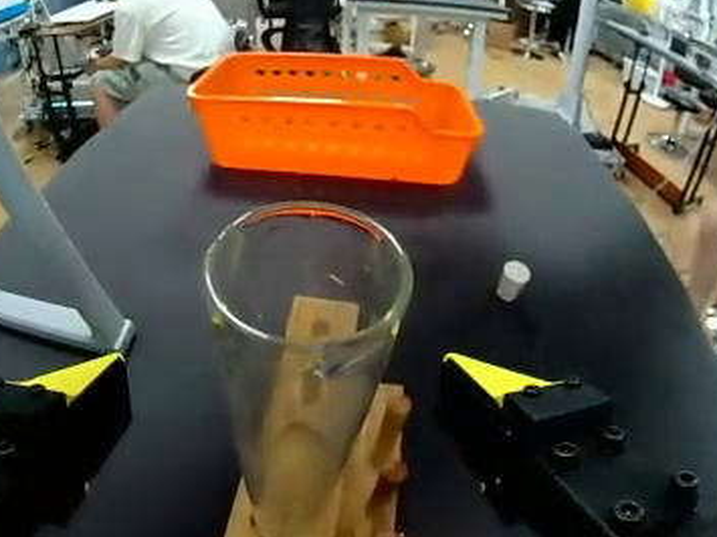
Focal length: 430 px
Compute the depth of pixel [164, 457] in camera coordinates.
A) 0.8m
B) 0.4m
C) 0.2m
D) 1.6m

C)

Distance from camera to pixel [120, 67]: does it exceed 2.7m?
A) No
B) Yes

A)

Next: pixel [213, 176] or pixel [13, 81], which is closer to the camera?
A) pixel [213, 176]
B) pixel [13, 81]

A)

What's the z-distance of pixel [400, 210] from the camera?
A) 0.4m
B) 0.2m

A)

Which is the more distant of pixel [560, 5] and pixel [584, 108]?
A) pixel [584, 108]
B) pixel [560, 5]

B)

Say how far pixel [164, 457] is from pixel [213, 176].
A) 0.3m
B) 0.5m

A)

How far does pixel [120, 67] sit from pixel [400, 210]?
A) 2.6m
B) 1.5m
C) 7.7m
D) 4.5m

B)

